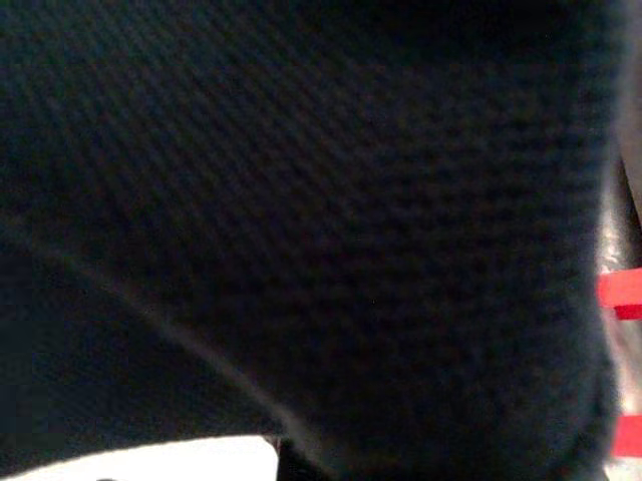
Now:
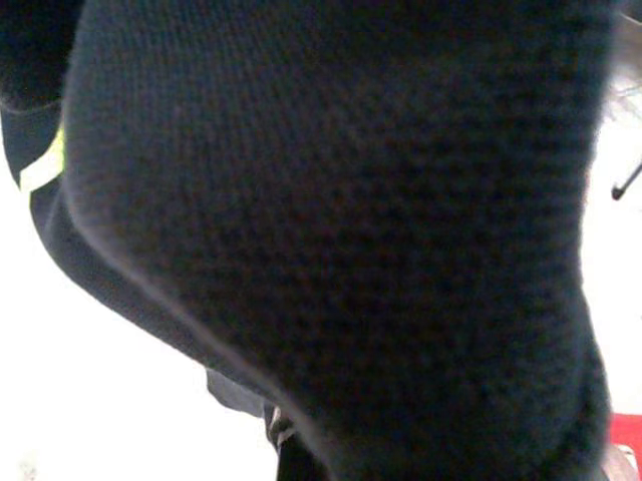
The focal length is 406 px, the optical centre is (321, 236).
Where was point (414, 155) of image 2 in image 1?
moved
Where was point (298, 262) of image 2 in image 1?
moved
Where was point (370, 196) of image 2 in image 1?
moved
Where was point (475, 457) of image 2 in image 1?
on the gripper
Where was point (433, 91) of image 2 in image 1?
moved
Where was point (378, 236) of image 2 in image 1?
moved
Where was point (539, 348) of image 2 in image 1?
on the gripper
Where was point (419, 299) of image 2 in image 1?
moved
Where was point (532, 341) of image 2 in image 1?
on the gripper
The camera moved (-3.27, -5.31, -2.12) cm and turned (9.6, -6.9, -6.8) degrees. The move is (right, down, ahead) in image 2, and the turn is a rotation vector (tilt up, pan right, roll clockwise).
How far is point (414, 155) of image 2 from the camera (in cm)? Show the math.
In image 1: it moved, so can't triangulate
Estimated depth ~ 6.4 cm
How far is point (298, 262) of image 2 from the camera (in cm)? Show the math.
In image 1: it moved, so can't triangulate
Estimated depth ~ 6.6 cm
